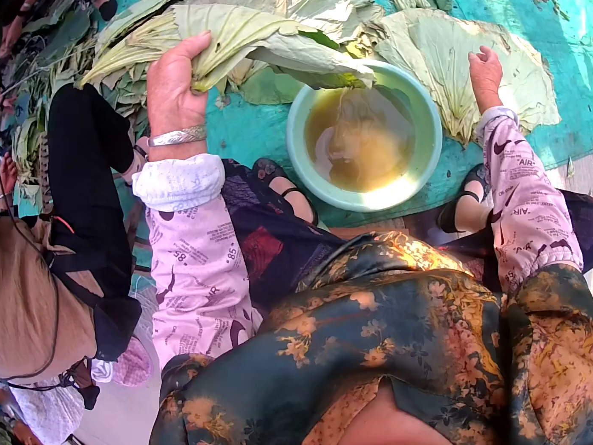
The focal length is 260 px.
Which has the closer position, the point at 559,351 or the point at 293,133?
the point at 559,351

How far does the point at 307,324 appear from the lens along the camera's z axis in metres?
0.23

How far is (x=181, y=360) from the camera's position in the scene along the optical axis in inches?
8.61

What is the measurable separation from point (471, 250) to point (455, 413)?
284 mm

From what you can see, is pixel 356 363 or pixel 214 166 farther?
pixel 214 166

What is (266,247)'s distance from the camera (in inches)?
13.31

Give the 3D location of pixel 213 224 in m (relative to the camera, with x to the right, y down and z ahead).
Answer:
(-0.086, 0.002, 0.260)

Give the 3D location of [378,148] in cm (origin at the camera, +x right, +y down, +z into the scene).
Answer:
(19.7, -18.4, 60.0)

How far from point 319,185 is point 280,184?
9.9 centimetres

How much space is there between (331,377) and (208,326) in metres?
0.13

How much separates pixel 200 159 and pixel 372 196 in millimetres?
440

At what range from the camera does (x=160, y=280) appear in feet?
0.80

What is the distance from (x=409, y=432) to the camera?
4.93 inches

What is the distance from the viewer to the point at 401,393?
15.3 cm

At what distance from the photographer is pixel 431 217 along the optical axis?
622 millimetres

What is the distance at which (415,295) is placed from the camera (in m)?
0.21

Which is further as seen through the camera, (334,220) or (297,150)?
(334,220)

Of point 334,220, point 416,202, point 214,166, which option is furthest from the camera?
point 334,220

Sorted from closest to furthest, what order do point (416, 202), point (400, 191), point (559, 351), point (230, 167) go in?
1. point (559, 351)
2. point (230, 167)
3. point (400, 191)
4. point (416, 202)

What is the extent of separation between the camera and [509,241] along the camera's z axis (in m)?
0.23

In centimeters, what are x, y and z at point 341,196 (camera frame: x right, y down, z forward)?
(10.2, -5.9, 58.7)

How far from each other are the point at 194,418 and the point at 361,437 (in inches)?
4.87

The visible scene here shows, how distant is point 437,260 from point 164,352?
0.36m
